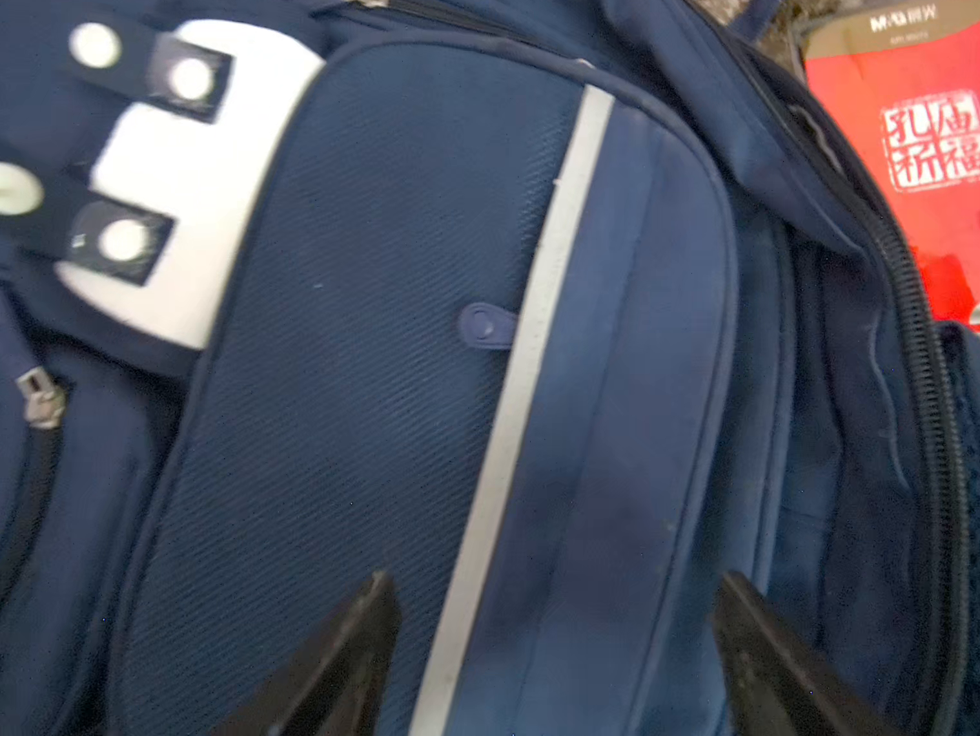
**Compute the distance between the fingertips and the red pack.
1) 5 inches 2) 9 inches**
2

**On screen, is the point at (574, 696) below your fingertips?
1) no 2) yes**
2

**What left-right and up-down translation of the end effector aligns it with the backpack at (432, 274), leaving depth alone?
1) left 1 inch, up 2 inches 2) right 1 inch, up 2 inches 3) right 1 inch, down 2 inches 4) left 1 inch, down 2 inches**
1

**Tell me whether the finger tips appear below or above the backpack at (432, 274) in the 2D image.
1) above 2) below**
2

